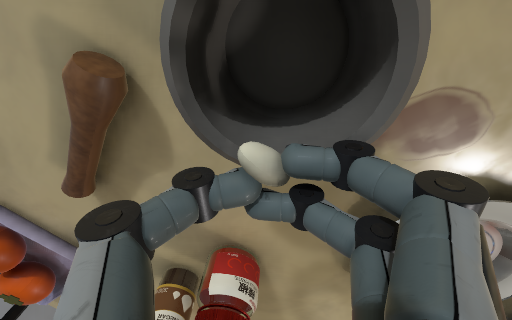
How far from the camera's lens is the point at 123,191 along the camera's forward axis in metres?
0.272

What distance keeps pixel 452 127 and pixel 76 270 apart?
0.828 feet

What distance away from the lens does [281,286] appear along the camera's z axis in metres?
0.354

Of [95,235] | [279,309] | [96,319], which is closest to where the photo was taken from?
[96,319]

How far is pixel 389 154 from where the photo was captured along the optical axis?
8.43 inches

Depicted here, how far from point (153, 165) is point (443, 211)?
0.242 metres

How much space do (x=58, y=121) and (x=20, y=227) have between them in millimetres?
187

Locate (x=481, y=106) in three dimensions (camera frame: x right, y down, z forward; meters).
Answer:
(0.174, -0.041, 0.184)

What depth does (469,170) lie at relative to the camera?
8.49 inches

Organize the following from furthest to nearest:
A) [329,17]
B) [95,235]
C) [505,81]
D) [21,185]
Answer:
[21,185], [505,81], [329,17], [95,235]

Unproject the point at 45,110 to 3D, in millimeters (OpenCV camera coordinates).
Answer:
(-197, -46, 222)

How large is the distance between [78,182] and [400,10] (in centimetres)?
28.2

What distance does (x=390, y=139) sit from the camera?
0.673ft

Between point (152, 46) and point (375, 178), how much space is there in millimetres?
182

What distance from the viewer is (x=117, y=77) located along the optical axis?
0.562ft

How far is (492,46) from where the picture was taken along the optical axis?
0.161 m

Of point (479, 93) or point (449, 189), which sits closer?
point (449, 189)

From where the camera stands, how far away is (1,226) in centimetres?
31.6

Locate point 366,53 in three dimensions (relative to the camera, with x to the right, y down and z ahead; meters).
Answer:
(0.064, -0.061, 0.137)

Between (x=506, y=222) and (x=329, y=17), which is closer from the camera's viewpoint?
(x=329, y=17)

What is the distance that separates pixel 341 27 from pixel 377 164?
0.105 metres

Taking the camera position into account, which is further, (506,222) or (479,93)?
(506,222)

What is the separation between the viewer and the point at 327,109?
0.533 ft
